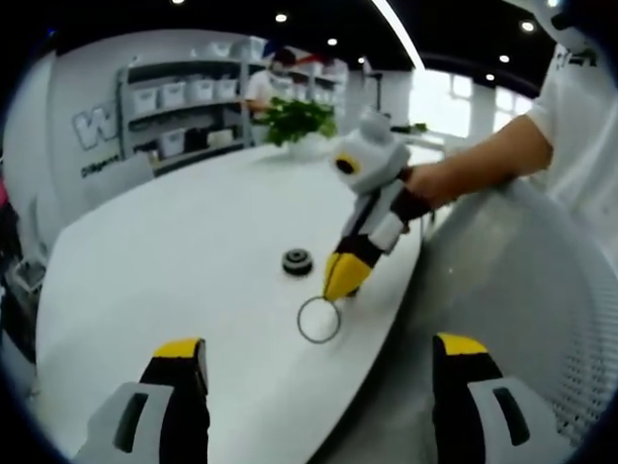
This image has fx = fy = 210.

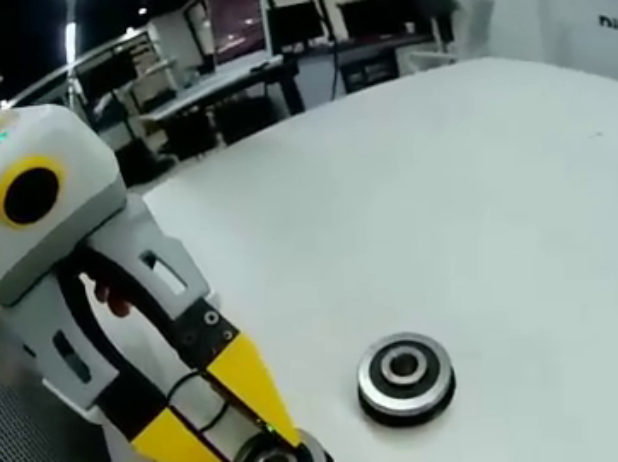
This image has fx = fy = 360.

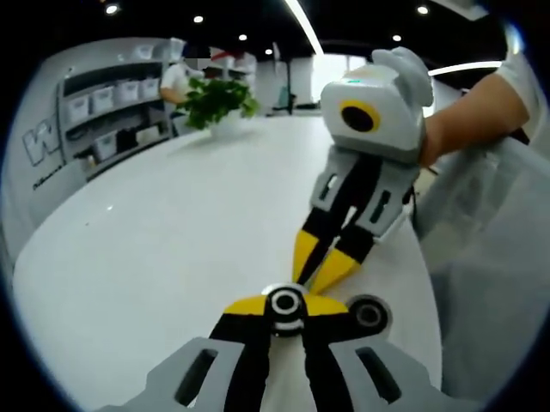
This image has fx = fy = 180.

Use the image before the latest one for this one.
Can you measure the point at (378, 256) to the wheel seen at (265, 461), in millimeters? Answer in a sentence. The actual distance between the point at (378, 256) and the wheel seen at (265, 461) is close to 156 mm.
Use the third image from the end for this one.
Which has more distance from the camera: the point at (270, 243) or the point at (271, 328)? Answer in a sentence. Comparing the point at (271, 328) with the point at (270, 243), the object at greater depth is the point at (270, 243).
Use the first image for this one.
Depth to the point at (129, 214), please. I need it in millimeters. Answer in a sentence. The point at (129, 214) is at a depth of 524 mm.
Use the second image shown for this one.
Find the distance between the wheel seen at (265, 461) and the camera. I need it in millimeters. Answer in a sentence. Relative to the camera, the wheel seen at (265, 461) sits at a depth of 119 mm.
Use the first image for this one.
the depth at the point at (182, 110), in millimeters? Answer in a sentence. As far as I can tell, the point at (182, 110) is 1966 mm from the camera.
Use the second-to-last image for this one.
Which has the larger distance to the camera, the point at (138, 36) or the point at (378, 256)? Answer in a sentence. Between the point at (138, 36) and the point at (378, 256), the more distant from the lens is the point at (138, 36).
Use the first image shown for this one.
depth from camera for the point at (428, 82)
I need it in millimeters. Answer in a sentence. The point at (428, 82) appears at a camera distance of 3477 mm.
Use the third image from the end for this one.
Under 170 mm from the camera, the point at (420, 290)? nope
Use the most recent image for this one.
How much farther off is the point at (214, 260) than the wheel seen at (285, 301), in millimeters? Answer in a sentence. The range offset of the point at (214, 260) beyond the wheel seen at (285, 301) is 61 mm.
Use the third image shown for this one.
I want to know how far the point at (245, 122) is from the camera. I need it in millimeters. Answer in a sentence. The camera's distance to the point at (245, 122) comes out to 1309 mm.
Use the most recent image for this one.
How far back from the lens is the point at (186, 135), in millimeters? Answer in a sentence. The point at (186, 135) lies at roughly 1064 mm from the camera.
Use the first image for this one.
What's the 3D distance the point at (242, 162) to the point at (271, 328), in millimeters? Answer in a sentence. Between the point at (242, 162) and the point at (271, 328), the distance is 881 mm.
